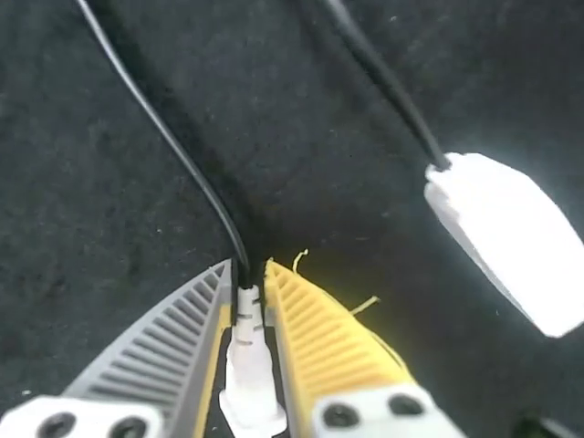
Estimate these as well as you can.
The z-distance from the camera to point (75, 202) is 11cm.
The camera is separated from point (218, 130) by 11cm.
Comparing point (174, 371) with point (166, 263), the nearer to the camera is point (174, 371).
